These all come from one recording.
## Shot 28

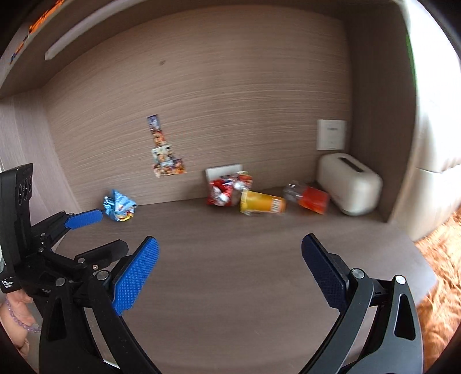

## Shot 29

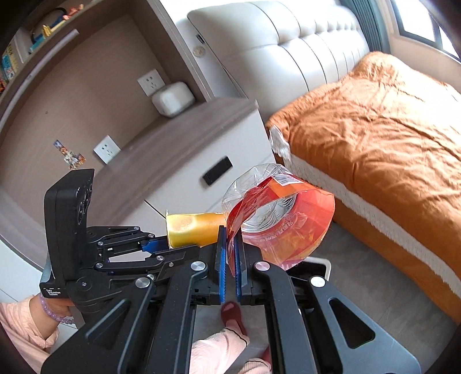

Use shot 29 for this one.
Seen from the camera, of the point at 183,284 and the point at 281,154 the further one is the point at 281,154.
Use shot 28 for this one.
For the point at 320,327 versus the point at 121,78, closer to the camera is the point at 320,327.
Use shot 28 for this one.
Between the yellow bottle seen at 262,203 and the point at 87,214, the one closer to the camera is the point at 87,214.
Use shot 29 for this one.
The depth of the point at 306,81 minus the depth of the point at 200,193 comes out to 0.243 m.
